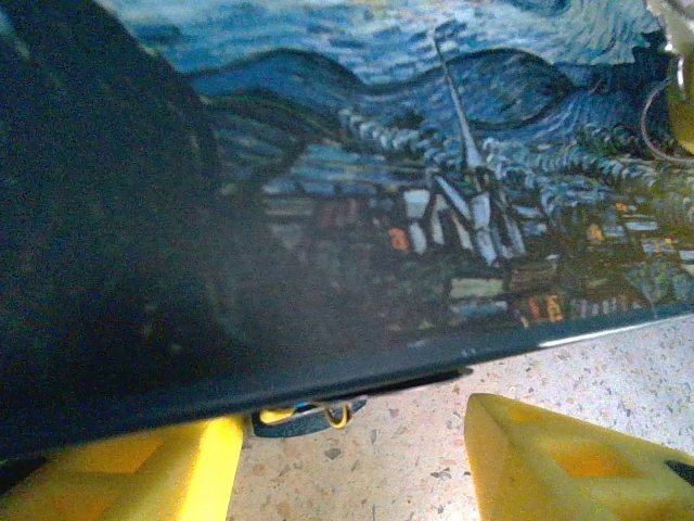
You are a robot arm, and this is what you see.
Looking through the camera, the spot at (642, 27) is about 92 millimetres away.
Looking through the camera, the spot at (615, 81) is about 79 millimetres away.
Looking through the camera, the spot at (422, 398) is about 127 millimetres away.
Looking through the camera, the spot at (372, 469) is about 114 millimetres away.
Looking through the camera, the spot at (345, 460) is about 111 millimetres away.
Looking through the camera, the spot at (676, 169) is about 77 millimetres away.
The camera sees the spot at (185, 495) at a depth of 65 millimetres.
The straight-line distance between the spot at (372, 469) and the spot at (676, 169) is 98 millimetres.
